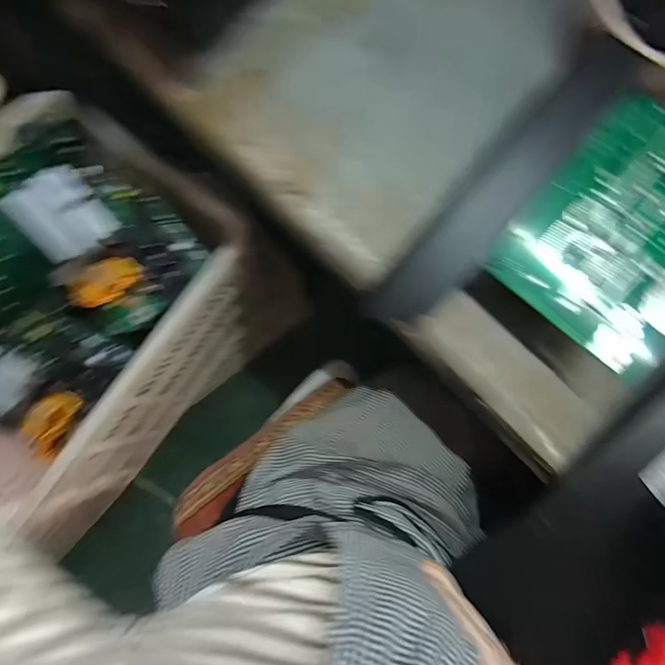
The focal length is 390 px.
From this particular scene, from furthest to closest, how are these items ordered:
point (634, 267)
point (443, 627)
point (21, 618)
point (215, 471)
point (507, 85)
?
point (215, 471)
point (507, 85)
point (634, 267)
point (443, 627)
point (21, 618)

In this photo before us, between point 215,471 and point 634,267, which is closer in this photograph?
point 634,267

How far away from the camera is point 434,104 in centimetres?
44.9

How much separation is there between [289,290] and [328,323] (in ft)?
0.40

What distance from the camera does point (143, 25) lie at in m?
0.40

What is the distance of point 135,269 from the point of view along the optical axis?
572 mm

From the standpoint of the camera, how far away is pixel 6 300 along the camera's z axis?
0.64m

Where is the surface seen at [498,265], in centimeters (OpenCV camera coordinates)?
(14.4, -5.6, 32.3)

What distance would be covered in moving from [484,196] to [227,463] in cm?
49.1

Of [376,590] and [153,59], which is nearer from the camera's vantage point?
[376,590]

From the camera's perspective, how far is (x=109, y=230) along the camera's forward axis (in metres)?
0.56

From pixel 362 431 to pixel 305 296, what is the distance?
1.673 feet

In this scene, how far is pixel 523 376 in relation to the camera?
14.00 inches

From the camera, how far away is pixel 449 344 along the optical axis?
1.161 feet

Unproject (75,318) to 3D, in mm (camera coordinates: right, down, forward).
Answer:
(-388, -19, 655)

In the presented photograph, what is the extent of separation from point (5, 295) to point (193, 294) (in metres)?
0.29

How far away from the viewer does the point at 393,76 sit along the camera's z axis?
457 mm

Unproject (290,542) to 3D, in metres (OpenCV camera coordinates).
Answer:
(-0.029, 0.158, 0.293)

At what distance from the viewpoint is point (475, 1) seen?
0.41 meters

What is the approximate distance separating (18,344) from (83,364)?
104 millimetres

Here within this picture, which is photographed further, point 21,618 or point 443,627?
point 443,627

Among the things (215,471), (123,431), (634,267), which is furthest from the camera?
(123,431)

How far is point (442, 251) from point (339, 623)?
0.28m
